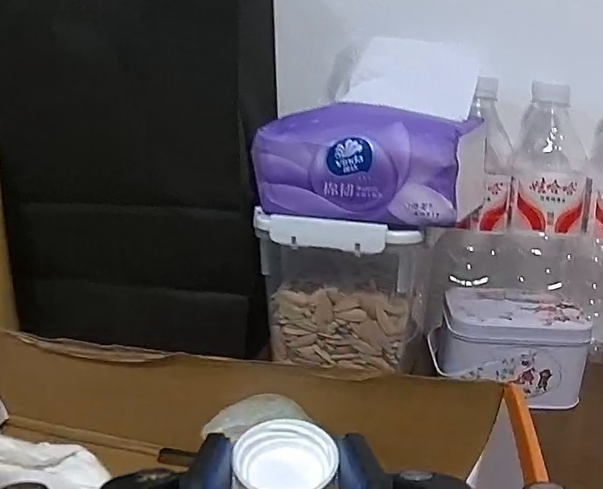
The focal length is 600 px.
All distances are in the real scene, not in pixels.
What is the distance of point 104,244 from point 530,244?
337mm

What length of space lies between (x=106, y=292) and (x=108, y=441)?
5.88 inches

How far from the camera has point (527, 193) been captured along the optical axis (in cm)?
44.8

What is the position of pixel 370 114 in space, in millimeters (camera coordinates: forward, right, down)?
(379, 45, -84)

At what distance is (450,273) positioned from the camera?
1.530 ft

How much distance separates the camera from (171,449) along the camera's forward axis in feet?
1.093

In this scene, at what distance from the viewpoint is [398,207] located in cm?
36.8

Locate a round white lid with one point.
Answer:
[284,461]

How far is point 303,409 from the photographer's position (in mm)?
305

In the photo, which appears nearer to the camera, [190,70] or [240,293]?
[190,70]

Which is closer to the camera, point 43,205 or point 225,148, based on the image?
point 225,148

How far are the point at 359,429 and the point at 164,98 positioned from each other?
265 mm

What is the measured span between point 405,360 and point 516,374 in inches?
3.12

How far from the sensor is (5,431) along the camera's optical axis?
0.347m

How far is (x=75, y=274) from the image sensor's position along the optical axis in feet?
1.527

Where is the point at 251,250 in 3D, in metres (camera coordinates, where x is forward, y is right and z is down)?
(0.432, -0.036, 0.004)

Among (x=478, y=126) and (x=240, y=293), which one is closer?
(x=478, y=126)

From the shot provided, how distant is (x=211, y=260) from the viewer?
0.435 metres
